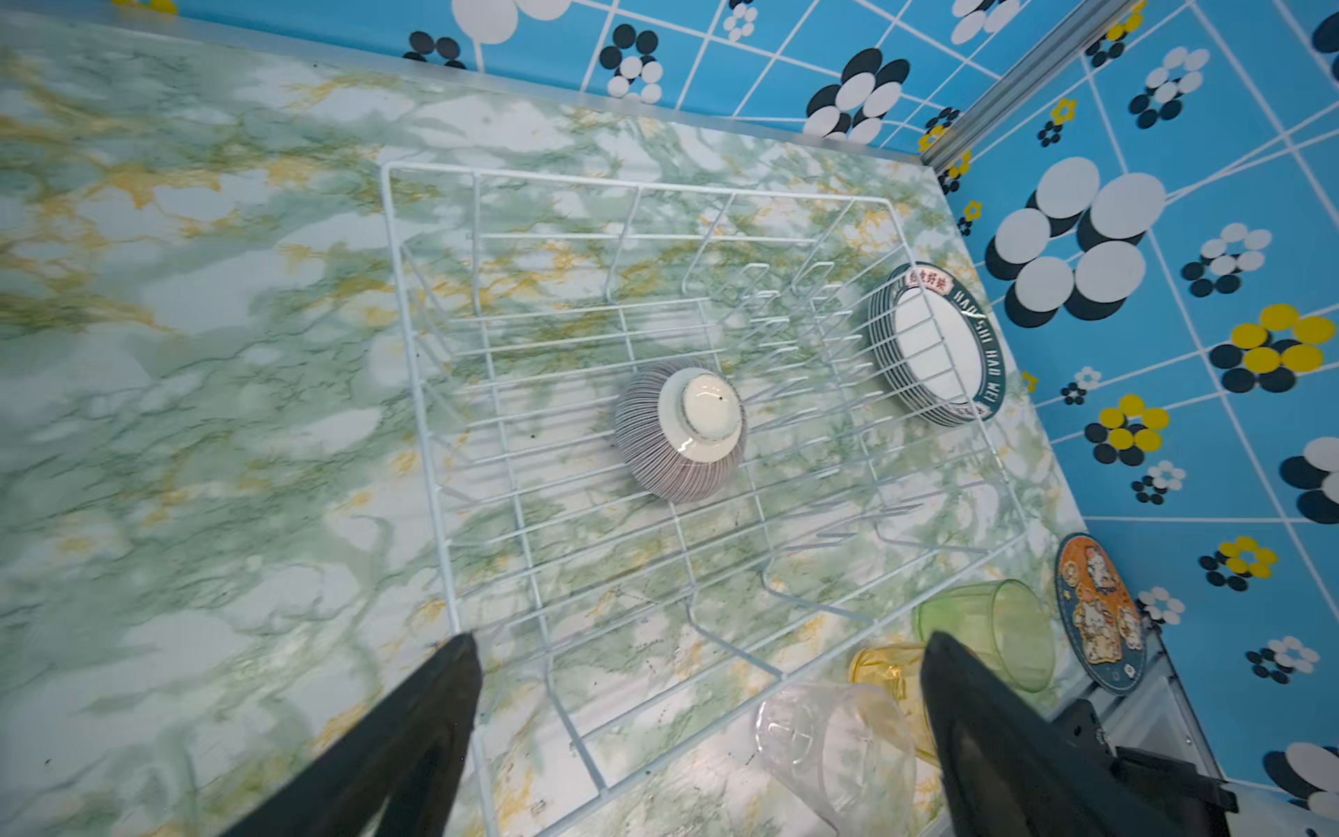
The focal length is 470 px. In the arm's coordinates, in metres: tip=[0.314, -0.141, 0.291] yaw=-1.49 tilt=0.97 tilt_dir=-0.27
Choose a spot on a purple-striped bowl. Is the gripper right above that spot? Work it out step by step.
Purple-striped bowl: at (681, 434)
Spot straight below the gripper: (514, 628)
Offset right in the picture ~ 0.089 m
Offset up in the picture ~ 0.119 m
Picture right, in the arm's axes = (cos(yaw), sin(yaw)) = (cos(-1.49), sin(-1.49)) = (0.081, -0.997)
Picture up, in the arm's axes = (-sin(yaw), cos(yaw)) = (0.997, 0.081)
Move = offset right * picture right + offset up * picture up = 0.089 * (0.081, -0.997) + 0.119 * (0.997, 0.081) = (0.126, -0.079) m
New position = tip + move = (0.314, -0.141) + (0.126, -0.079) = (0.440, -0.220) m
Length of the move = sqrt(0.126**2 + (-0.079)**2) = 0.149 m
Lined up (within 0.02 m)? 0.149 >= 0.02, so no
